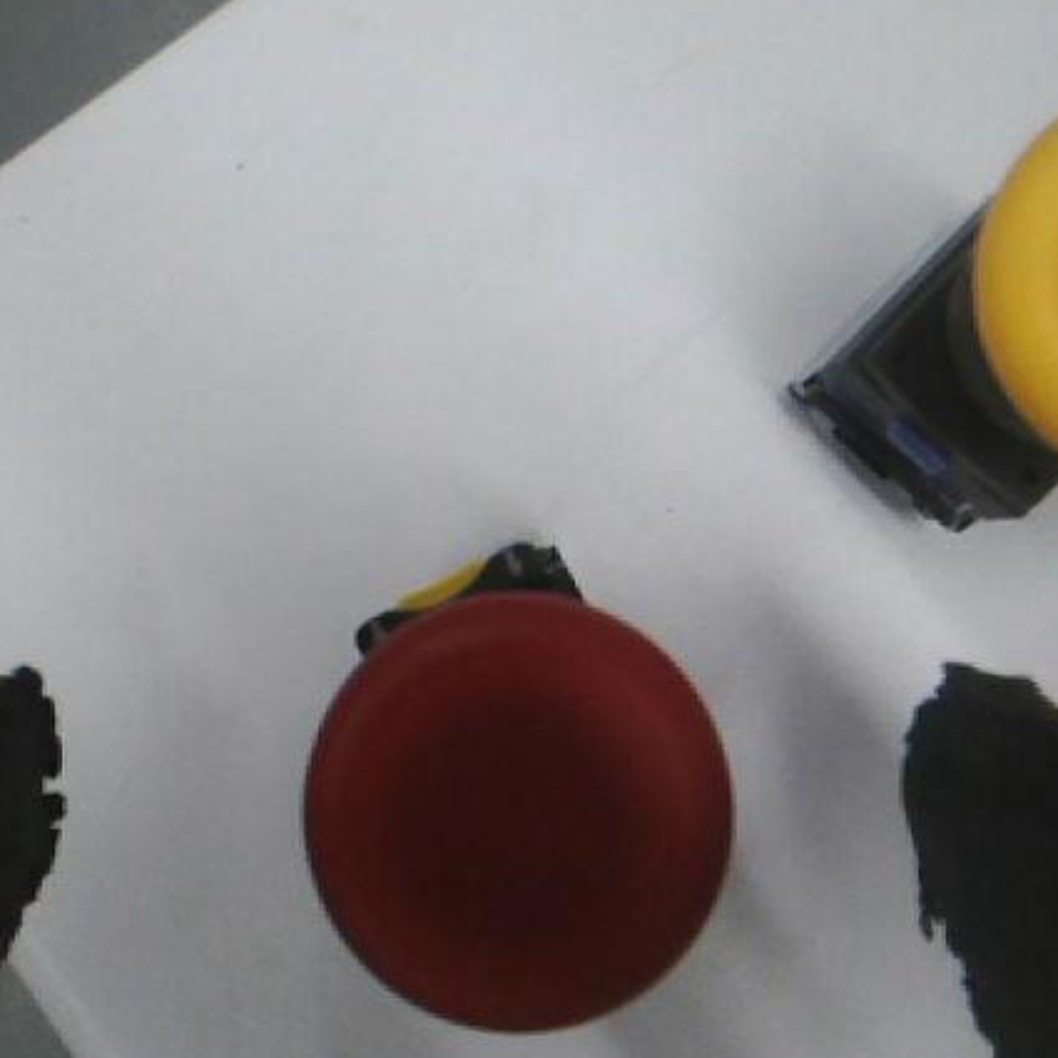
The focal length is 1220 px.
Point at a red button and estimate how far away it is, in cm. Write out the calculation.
Location: (519, 785)
Edges: (326, 716), (709, 908)
Size in the image = sqrt((709 - 326)^2 + (908 - 716)^2) = 428 px
True size ≈ 3.8 cm
Depth = focal length * true size / size in the image = 1220 * 3.8 / 428 = 10.8 cm
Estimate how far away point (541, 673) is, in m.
0.108
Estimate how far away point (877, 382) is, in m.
0.149
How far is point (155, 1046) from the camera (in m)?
0.182
